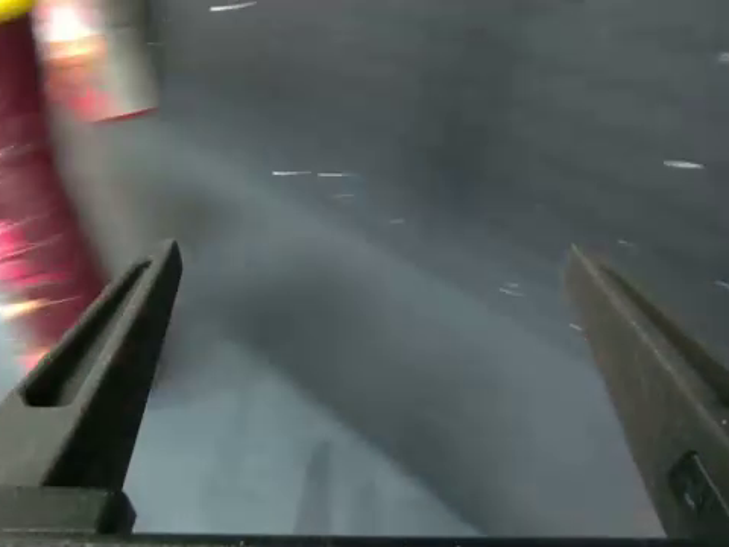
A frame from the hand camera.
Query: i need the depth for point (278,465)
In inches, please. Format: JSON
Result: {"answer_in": 10.7}
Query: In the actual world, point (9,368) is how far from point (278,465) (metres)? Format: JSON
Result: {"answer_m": 0.185}
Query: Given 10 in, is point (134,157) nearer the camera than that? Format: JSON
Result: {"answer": false}
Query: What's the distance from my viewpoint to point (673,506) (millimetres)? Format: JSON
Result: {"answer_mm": 85}
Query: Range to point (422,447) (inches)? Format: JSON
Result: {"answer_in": 11.4}
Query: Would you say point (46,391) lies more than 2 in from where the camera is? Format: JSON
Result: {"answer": true}
